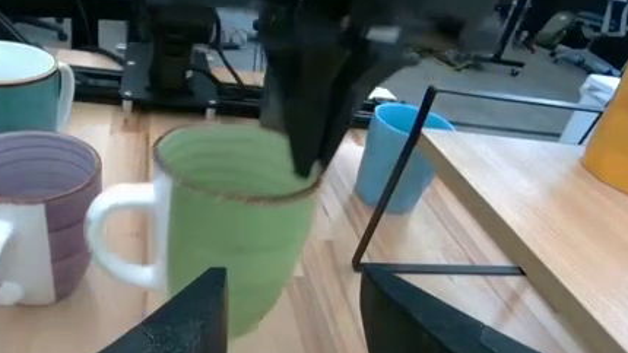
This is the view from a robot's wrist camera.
Which sits further from the lens, the green mug at (231, 253) or the blue mug at (378, 150)?
The blue mug
Calculate the distance from the blue mug at (378, 150) to the green mug at (231, 253).
31.9 cm
How far is the white handle at (97, 228) from me, looking through this camera?
22.4 cm
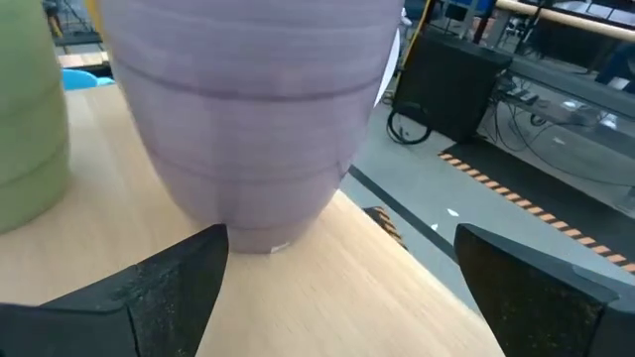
Which sits further from the lens, the spot at pixel (395, 94) or the spot at pixel (364, 163)?
The spot at pixel (395, 94)
Calculate the distance from the spot at pixel (462, 148) to the spot at pixel (513, 291).
225.4 cm
How far is the spot at pixel (626, 254) from me, looking through this camera?
156.1 cm
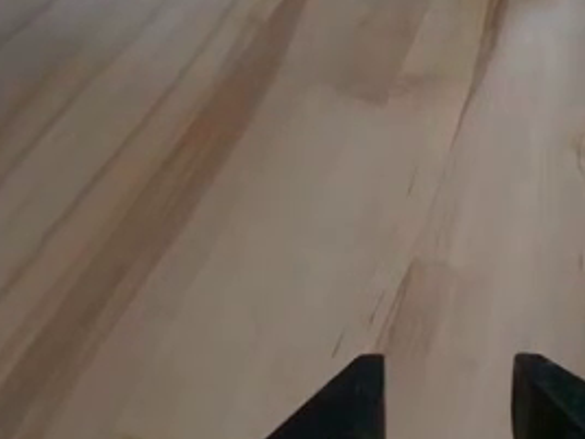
Which sits further from the lens, the spot at pixel (396, 51) or the spot at pixel (276, 182)?
The spot at pixel (396, 51)
Calculate the distance from the spot at pixel (276, 182) to the wooden worktop at (127, 197).
7.4 cm
How far is the wooden worktop at (127, 197) from me, looking through this camera?
36.0 cm
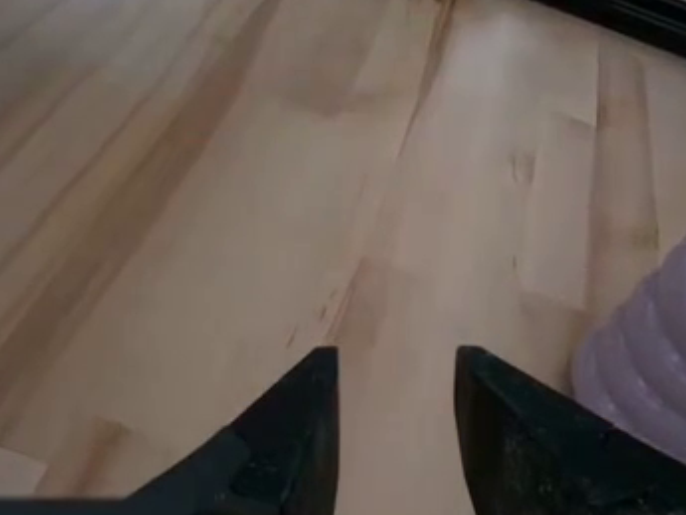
Which sits further from the lens, the spot at pixel (265, 281) or the spot at pixel (448, 490)?
The spot at pixel (265, 281)
Calculate the distance from the spot at pixel (448, 490) to the spot at pixel (265, 281).
13.6 cm
How far is the spot at pixel (30, 366) from me, looking through this camera?
27.8 cm
